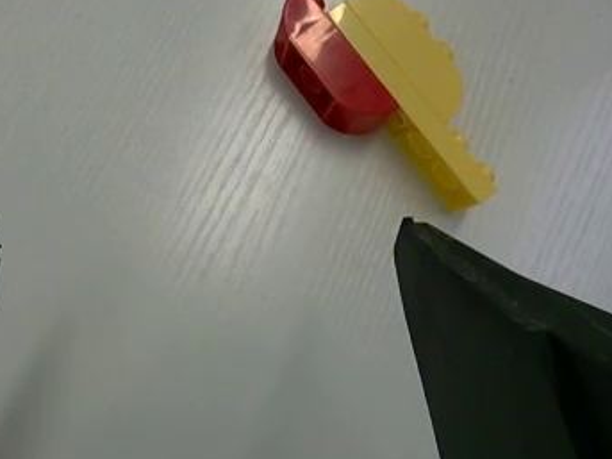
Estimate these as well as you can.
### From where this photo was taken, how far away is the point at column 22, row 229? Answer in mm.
Approximately 274 mm.

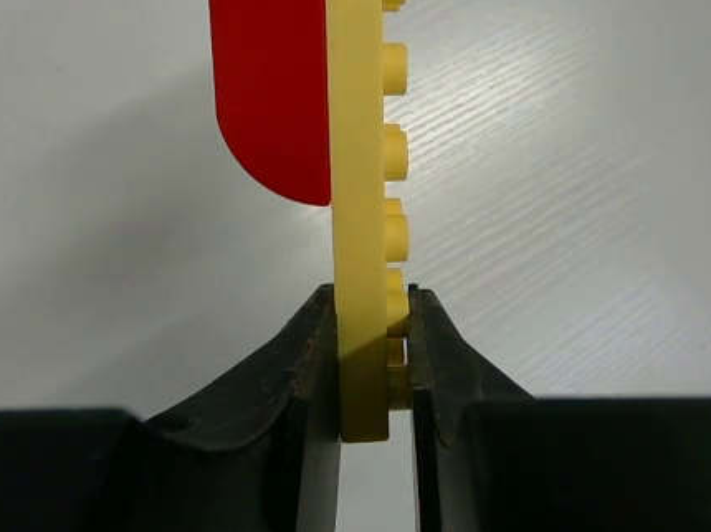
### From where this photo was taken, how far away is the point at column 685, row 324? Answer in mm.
Approximately 278 mm.

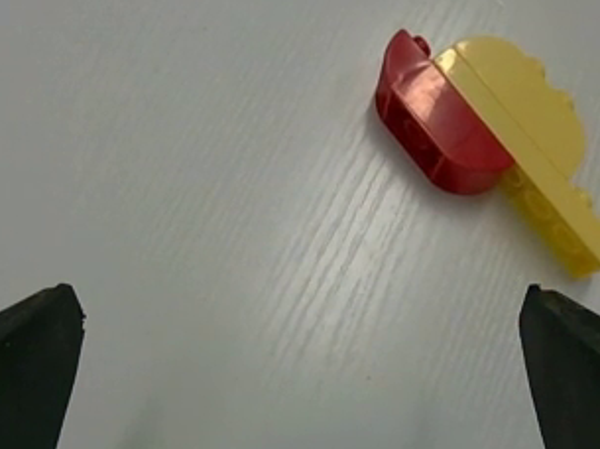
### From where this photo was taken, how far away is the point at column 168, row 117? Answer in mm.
Approximately 300 mm.

